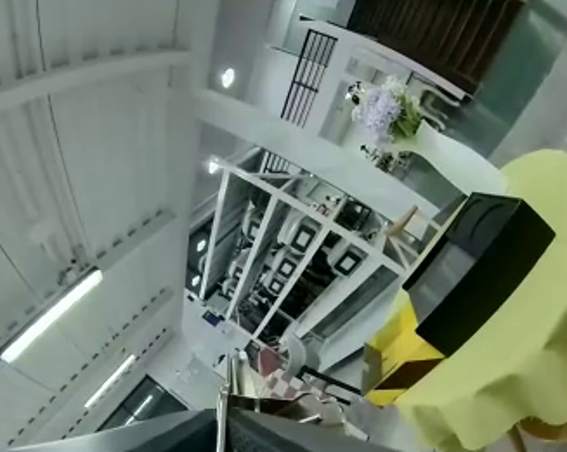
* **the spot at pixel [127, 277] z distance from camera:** 3261 mm
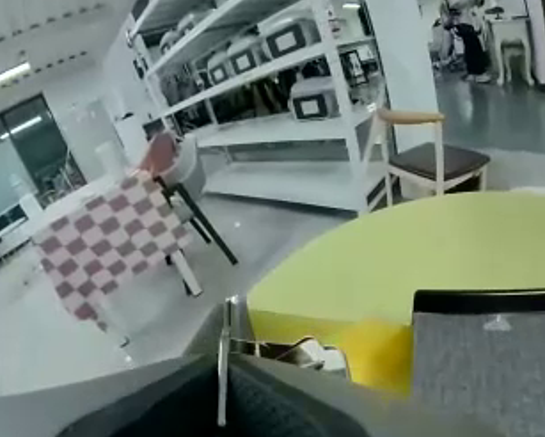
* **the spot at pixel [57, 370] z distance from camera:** 1164 mm
